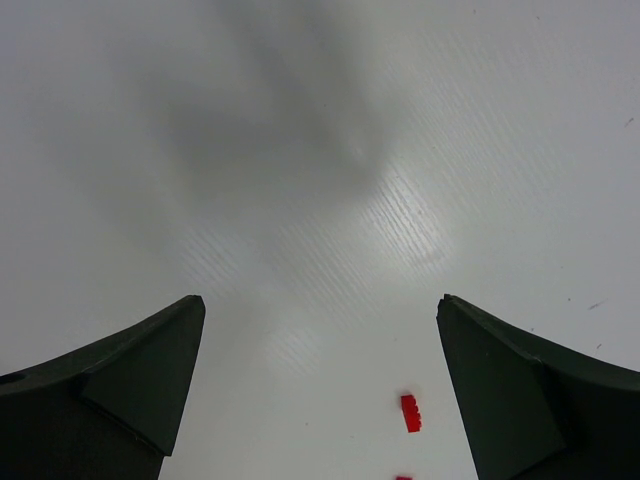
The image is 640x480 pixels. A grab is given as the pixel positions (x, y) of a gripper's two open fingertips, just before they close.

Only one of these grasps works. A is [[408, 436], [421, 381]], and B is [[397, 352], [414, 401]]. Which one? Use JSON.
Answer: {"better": "A", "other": "finger_hits_object"}

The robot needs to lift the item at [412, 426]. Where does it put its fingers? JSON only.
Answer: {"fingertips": [[389, 413], [430, 403]]}

